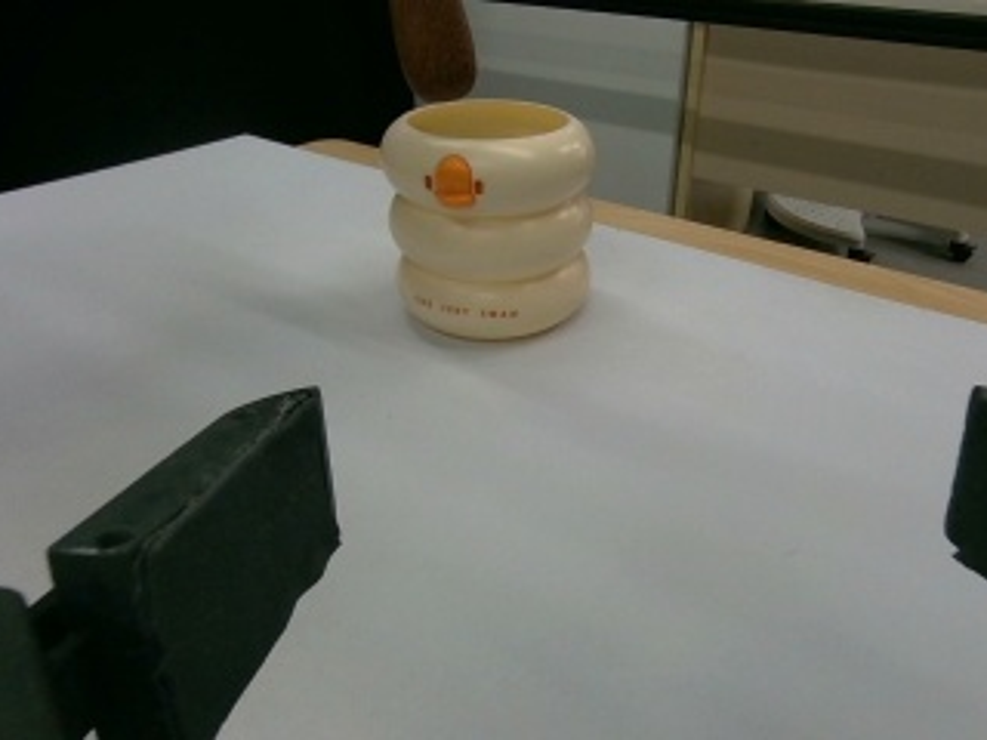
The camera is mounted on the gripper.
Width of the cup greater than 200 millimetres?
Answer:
no
